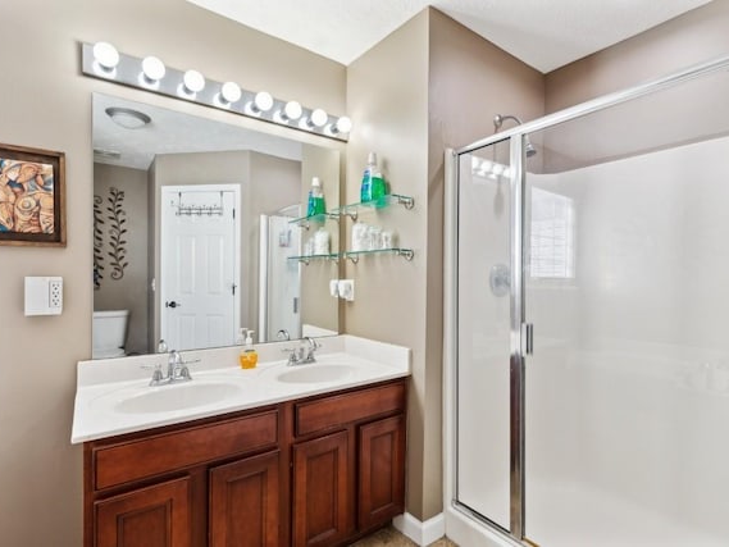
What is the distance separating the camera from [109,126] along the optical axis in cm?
177

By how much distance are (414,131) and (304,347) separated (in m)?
1.27

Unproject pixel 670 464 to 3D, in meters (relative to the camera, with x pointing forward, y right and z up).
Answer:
(1.60, 1.22, -0.76)

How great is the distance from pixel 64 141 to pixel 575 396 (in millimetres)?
2428

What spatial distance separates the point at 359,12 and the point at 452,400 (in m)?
1.96

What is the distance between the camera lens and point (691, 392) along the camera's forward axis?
5.04 feet

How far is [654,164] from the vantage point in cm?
169

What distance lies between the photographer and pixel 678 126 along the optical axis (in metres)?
1.60

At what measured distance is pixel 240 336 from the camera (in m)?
2.09

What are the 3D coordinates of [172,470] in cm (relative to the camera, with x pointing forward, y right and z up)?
(137, -64, -66)

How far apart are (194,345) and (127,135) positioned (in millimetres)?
997

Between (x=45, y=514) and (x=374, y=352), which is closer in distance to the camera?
(x=45, y=514)

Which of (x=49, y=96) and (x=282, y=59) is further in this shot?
(x=282, y=59)

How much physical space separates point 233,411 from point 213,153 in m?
1.28

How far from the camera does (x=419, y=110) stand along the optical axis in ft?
6.56

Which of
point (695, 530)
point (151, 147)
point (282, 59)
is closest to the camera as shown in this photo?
point (695, 530)

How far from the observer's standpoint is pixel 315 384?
1.73 meters

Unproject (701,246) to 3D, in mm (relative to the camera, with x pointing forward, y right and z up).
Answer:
(1519, 1277, 102)

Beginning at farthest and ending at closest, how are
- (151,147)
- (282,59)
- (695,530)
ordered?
(282,59) → (151,147) → (695,530)

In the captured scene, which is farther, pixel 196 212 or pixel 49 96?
pixel 196 212

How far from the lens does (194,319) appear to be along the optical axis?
1983 millimetres

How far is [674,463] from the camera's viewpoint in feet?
5.21

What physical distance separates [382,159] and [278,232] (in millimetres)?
699
